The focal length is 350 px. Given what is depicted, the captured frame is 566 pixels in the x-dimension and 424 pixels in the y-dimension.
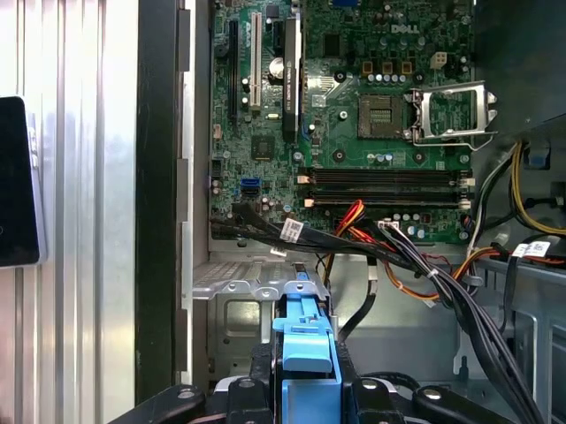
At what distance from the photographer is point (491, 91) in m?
0.307

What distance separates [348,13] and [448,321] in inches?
12.32

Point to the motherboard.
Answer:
(354, 132)

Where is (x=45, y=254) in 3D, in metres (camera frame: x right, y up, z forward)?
(-0.231, -0.038, 0.341)

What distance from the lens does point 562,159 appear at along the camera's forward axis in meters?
0.338

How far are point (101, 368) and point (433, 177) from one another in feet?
1.218

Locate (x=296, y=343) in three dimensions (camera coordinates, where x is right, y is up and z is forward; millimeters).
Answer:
(5, -45, 125)

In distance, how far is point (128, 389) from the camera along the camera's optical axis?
13.59 inches

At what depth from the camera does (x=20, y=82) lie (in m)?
0.341

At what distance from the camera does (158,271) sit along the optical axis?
0.560 feet

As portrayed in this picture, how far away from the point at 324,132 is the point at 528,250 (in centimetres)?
18.9

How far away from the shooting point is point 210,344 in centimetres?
33.8

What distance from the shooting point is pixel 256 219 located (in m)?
0.273

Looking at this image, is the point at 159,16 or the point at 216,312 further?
the point at 216,312

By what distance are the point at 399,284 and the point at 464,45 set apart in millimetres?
234

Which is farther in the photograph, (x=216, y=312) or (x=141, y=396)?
(x=216, y=312)

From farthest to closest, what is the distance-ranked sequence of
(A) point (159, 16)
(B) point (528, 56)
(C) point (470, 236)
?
(C) point (470, 236) → (B) point (528, 56) → (A) point (159, 16)

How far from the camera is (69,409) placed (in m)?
0.346
